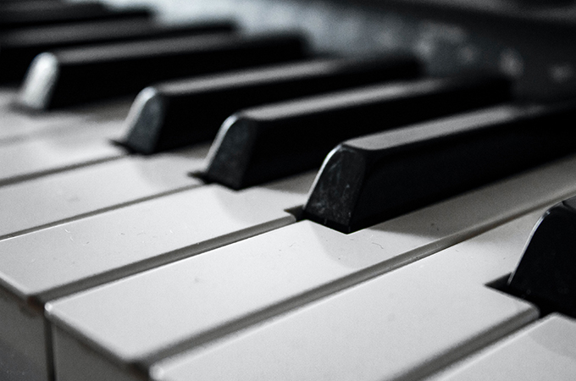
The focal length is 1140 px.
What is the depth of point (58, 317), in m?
0.163
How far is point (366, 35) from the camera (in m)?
0.272
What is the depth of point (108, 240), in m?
0.183
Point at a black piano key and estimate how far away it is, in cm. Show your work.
Position in the image: (335, 124)
Opposite edges: (210, 160), (507, 81)
Span in pixels = sqrt((507 - 210)^2 + (160 - 81)^2) = 307 px
Physical span ≈ 6.0 cm
Depth = focal length * physical span / span in pixels = 1140 * 6.0 / 307 = 22.3 cm
